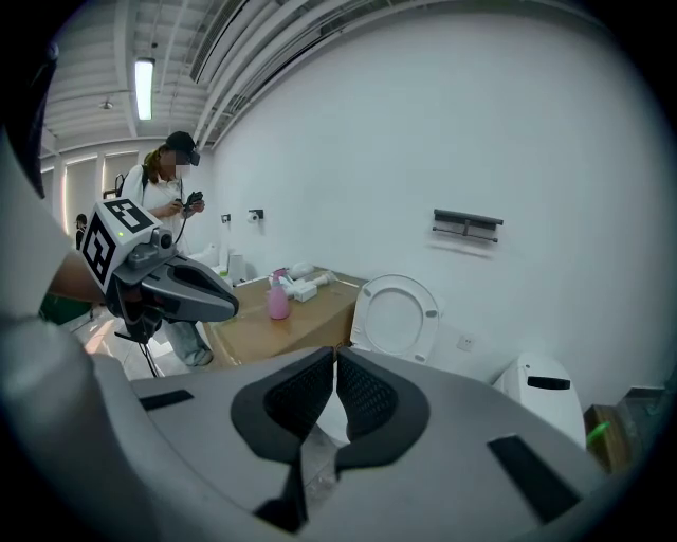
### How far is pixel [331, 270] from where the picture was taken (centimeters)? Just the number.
118

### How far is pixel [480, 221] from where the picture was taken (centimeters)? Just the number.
55

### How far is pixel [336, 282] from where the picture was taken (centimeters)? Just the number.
101

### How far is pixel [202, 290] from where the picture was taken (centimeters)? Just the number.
14

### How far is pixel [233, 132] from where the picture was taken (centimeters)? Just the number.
186

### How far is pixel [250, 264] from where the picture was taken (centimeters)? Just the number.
211

